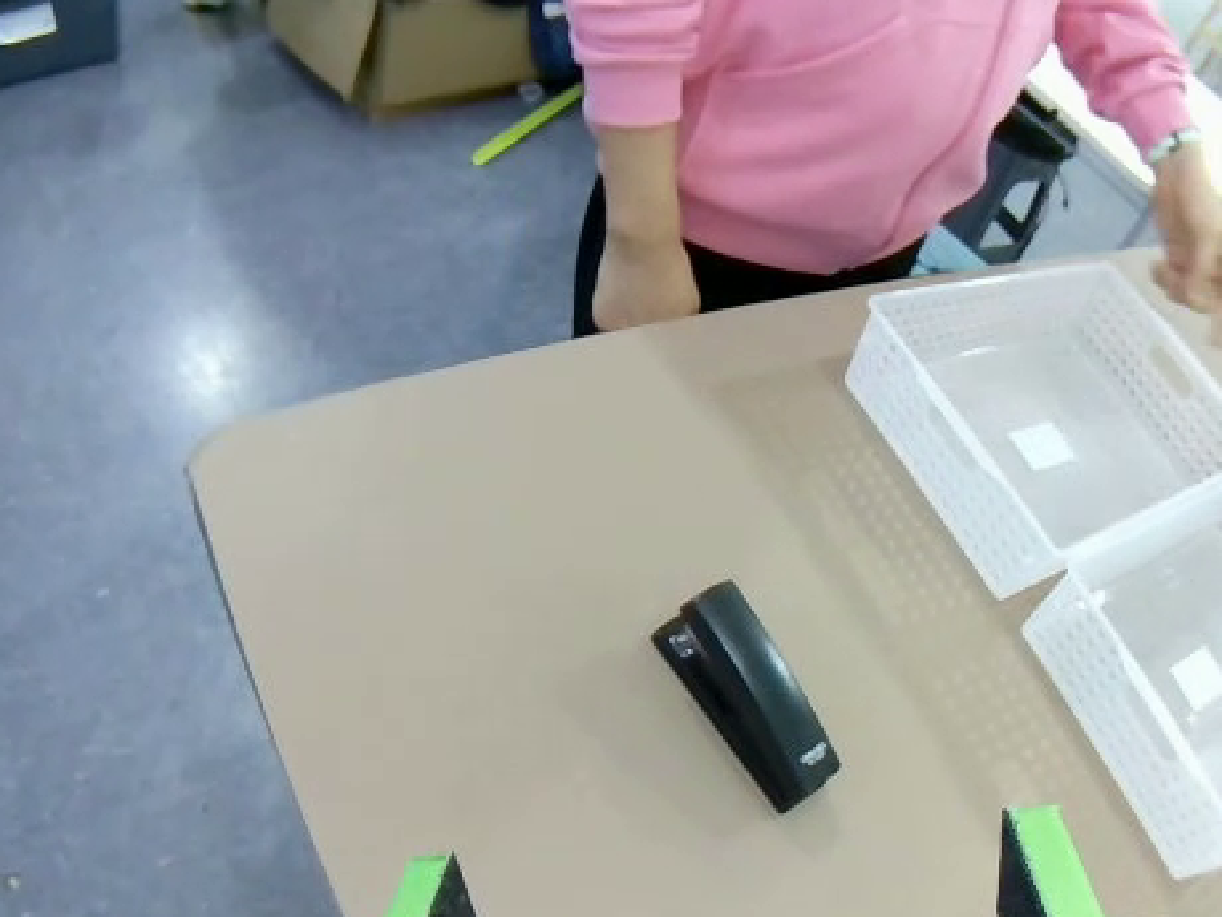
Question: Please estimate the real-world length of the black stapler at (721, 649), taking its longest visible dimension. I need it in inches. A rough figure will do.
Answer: 4 in

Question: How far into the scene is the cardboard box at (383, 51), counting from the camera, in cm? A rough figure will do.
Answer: 190 cm

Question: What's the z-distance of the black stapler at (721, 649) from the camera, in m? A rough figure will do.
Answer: 0.47 m

